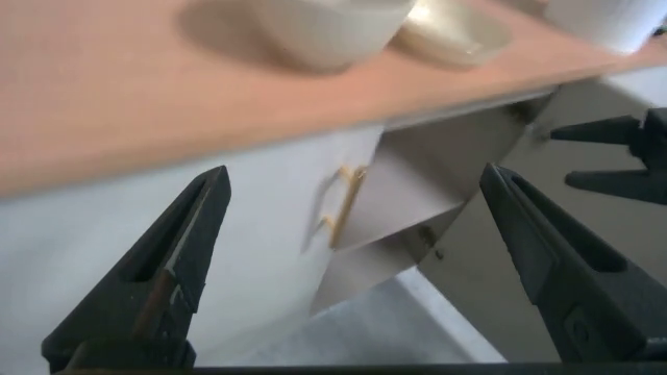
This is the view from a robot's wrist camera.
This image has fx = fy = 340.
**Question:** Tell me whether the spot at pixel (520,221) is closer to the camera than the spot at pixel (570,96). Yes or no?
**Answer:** Yes.

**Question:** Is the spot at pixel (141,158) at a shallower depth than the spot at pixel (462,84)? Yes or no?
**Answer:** Yes.

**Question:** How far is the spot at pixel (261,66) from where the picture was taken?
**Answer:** 26.2 centimeters.

